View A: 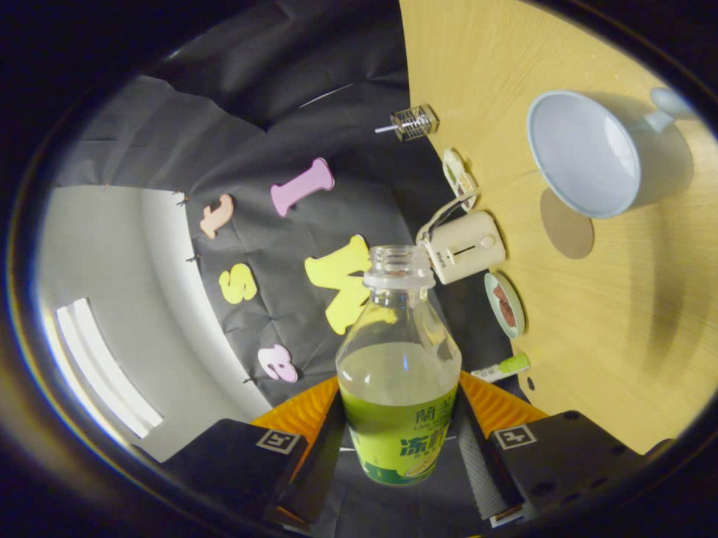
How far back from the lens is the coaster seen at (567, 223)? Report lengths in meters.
0.206 m from the camera.
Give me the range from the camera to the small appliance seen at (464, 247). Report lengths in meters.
Roughly 0.428 m from the viewpoint.
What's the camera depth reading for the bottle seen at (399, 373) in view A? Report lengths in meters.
Looks like 0.093 m.
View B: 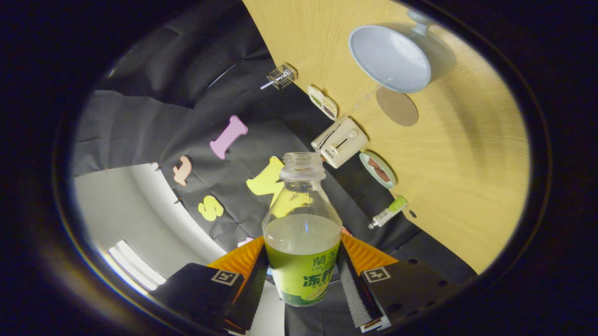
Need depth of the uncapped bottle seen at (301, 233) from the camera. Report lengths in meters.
The camera is 0.096 m from the uncapped bottle seen at (301, 233).
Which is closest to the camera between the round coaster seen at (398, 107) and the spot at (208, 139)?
The round coaster seen at (398, 107) is closest.
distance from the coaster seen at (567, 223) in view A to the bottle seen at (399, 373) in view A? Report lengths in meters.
Around 0.285 m, point to point.
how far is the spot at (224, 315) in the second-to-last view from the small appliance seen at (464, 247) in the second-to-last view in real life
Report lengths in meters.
They're about 1.210 m apart.
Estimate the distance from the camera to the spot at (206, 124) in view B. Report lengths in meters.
It's 0.831 m away.
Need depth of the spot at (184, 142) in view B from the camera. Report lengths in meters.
0.894 m or so.
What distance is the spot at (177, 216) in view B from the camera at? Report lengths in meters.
1.113 m.
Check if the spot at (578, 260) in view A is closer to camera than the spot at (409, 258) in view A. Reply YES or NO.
NO
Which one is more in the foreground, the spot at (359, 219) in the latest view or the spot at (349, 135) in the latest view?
The spot at (349, 135) in the latest view, by the look of it.
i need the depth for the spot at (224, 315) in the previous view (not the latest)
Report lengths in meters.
Close to 1.125 m.
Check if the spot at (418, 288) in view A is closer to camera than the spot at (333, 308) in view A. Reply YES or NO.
YES
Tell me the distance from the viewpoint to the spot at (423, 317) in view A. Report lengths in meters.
0.103 m.
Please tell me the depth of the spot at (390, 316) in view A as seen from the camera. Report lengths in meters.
I'd estimate 0.103 m.
